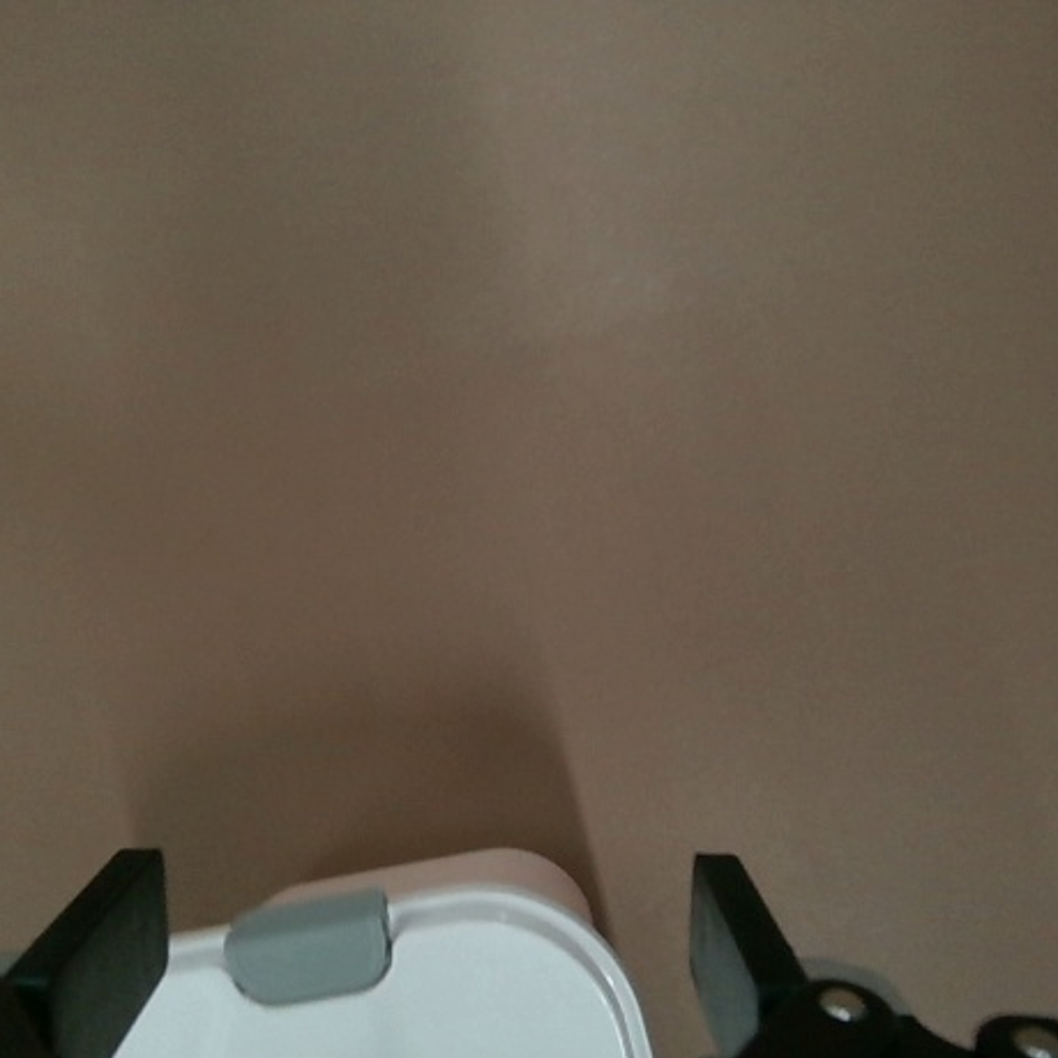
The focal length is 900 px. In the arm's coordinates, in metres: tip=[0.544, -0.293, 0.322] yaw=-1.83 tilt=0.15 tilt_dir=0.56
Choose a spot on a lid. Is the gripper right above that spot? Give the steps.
Lid: pixel (432, 992)
Going straight down, the gripper lands at: (535, 687)
Gap right in the image ~ -0.032 m
Gap up in the image ~ -0.097 m
Image right, in the arm's axes = (cos(yaw), sin(yaw)) = (cos(-1.83), sin(-1.83)) = (-0.256, -0.967)
Image up, in the arm's axes = (-sin(yaw), cos(yaw)) = (0.967, -0.256)
Move = gap right * image right + gap up * image up = -0.032 * (-0.256, -0.967) + (-0.097) * (0.967, -0.256) = (-0.086, 0.056) m
New position = tip + move = (0.544, -0.293) + (-0.086, 0.056) = (0.458, -0.237) m
Distance to move = sqrt((-0.086)**2 + 0.056**2) = 0.103 m
Lined up (within 0.02 m)? 0.103 >= 0.02, so no
